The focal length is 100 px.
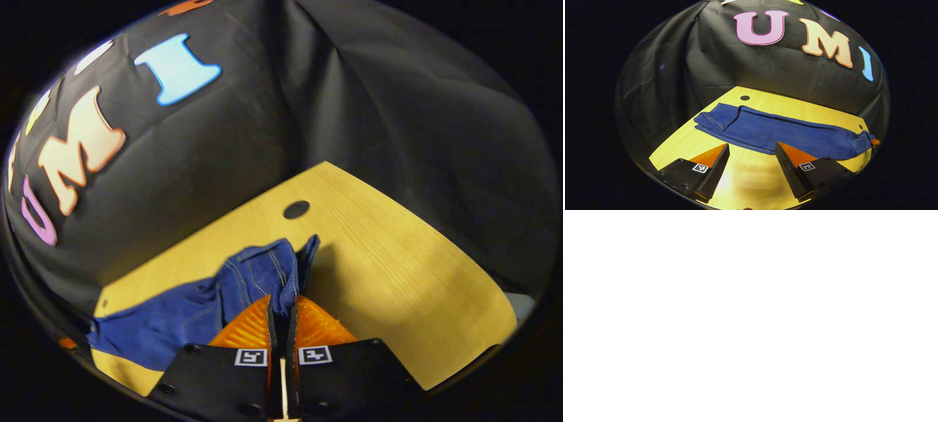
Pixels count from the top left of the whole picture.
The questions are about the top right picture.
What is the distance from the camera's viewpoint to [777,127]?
0.337 m

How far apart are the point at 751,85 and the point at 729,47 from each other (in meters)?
0.326

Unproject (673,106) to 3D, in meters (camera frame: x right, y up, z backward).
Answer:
(-0.607, -0.005, -0.536)

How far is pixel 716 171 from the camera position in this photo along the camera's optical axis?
0.070 meters

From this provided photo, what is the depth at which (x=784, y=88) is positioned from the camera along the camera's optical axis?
1.742ft

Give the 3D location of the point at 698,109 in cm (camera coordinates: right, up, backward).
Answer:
(-49.7, -3.4, -78.2)

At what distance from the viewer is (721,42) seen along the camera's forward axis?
45.4 centimetres

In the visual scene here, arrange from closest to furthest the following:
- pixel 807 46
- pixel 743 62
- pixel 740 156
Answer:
pixel 740 156, pixel 807 46, pixel 743 62

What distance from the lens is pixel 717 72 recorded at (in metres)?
0.612

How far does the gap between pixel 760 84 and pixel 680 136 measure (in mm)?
542

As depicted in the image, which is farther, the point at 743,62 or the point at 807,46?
the point at 743,62

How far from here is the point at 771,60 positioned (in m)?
0.445

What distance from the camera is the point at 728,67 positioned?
577 millimetres

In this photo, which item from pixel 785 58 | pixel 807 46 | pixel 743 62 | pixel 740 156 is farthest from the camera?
pixel 743 62

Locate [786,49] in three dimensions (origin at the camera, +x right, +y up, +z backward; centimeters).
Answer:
(17.7, 32.5, -36.5)

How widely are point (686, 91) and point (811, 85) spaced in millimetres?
916

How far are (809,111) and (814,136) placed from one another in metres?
0.209

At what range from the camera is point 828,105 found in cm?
45.3

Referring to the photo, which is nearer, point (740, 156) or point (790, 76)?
point (740, 156)

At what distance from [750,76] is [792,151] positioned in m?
0.549

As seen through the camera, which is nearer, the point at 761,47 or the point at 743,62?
the point at 761,47

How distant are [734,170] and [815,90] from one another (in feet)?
1.875

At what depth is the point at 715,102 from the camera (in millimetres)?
492
